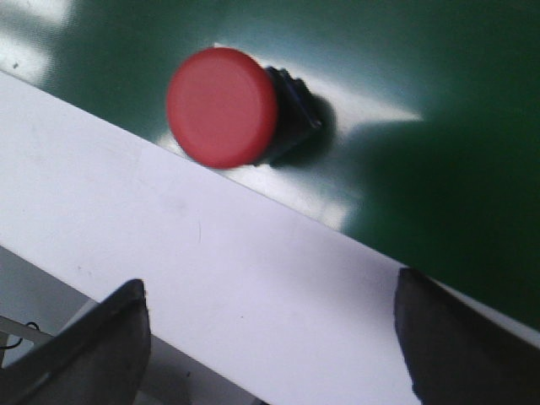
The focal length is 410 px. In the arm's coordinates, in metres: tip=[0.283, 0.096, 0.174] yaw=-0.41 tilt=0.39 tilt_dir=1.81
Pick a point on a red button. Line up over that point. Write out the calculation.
Red button: pixel (222, 105)
Going straight down, the gripper lands at: (334, 227)
Offset right in the picture ≈ -0.018 m
Offset up in the picture ≈ 0.059 m
Picture right, in the arm's axes = (cos(yaw), sin(yaw)) = (cos(-0.41), sin(-0.41)) = (0.917, -0.399)
Picture up, in the arm's axes = (-sin(yaw), cos(yaw)) = (0.399, 0.917)
Move = offset right * picture right + offset up * picture up = -0.018 * (0.917, -0.399) + 0.059 * (0.399, 0.917) = (0.007, 0.061) m
Target = tip + move = (0.283, 0.096) + (0.007, 0.061) = (0.290, 0.157) m
Distance to move = sqrt(0.007^2 + 0.061^2) = 0.061 m
Lined up before the move (within 0.02 m)? 0.061 >= 0.02, so no
